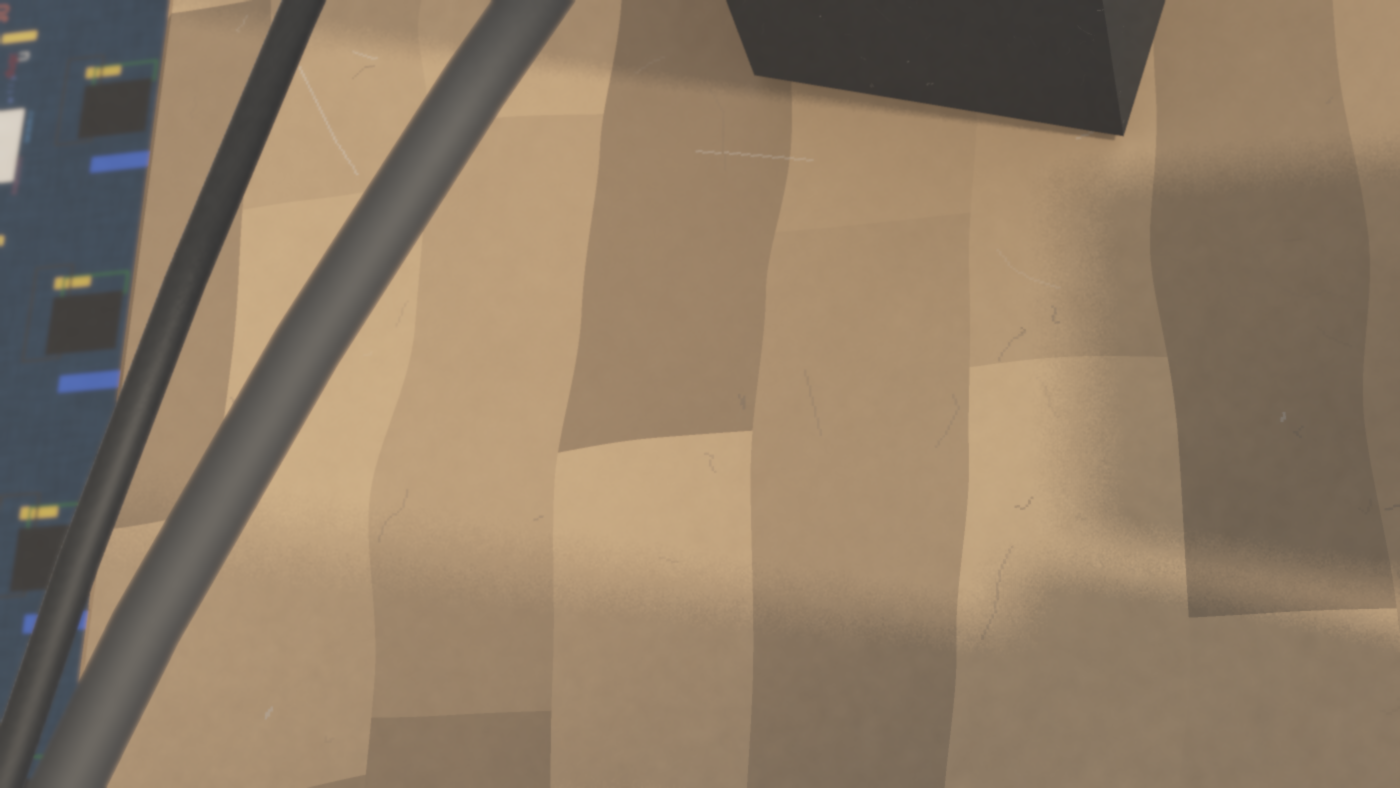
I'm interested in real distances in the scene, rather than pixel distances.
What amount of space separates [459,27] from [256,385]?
1.258 ft

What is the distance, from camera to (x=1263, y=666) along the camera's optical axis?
45.4 cm

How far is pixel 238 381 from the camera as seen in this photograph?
0.531 m

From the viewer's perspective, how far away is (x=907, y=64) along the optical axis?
50.9cm

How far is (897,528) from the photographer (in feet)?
1.583

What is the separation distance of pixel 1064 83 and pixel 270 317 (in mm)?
172

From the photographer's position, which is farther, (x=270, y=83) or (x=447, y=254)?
(x=447, y=254)

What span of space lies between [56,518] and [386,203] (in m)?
1.371

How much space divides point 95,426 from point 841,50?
1.094m

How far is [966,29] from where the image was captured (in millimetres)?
490

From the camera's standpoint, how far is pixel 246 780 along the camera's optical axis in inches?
19.30

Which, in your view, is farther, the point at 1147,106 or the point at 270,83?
the point at 1147,106

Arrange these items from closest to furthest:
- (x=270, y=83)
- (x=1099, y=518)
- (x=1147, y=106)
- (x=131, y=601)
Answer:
(x=131, y=601)
(x=270, y=83)
(x=1099, y=518)
(x=1147, y=106)

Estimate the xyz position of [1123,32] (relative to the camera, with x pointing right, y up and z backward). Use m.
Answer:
(0.081, 0.069, -0.488)

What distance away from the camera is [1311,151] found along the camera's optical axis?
49.8cm

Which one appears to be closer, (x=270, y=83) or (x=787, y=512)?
(x=270, y=83)

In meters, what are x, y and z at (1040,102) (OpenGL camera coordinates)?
(0.067, 0.058, -0.506)

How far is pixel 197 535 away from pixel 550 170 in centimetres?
35.8

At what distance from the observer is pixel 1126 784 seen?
0.451 metres

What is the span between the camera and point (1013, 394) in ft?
1.606

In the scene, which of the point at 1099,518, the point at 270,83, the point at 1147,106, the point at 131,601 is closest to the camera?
the point at 131,601

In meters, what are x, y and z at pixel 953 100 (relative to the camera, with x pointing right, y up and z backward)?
(0.051, 0.059, -0.516)
